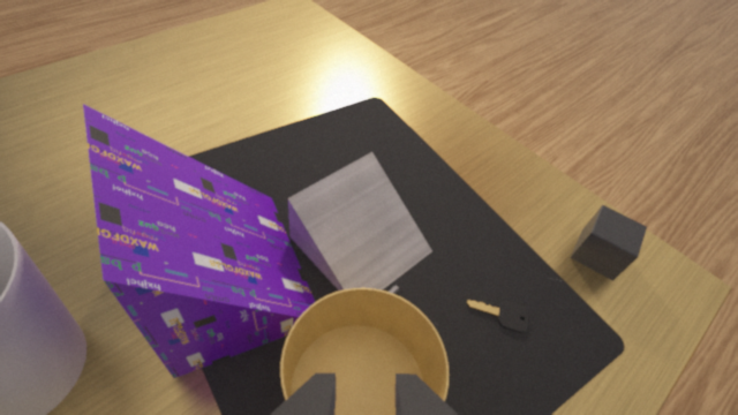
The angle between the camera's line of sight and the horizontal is 50 degrees.
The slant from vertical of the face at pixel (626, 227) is 90 degrees.
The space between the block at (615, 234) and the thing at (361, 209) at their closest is 129 millimetres.
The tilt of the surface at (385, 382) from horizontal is 0 degrees.
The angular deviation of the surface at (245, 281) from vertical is 39 degrees.
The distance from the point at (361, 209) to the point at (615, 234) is 218 millimetres.
